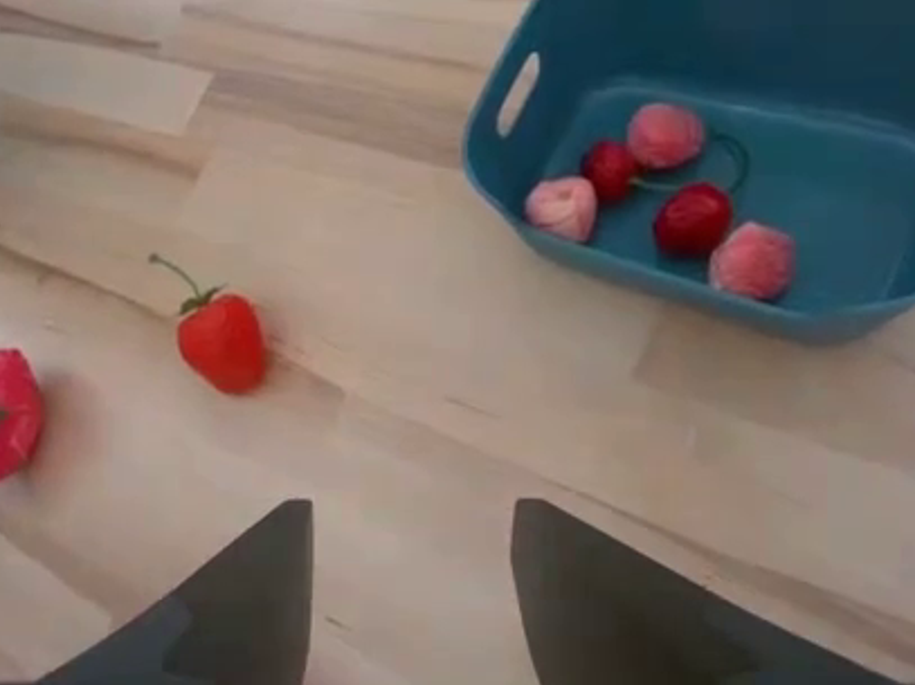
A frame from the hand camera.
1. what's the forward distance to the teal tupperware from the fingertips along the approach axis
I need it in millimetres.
191 millimeters.
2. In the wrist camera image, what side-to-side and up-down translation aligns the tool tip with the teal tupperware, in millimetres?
Right: 143 millimeters / up: 49 millimeters.
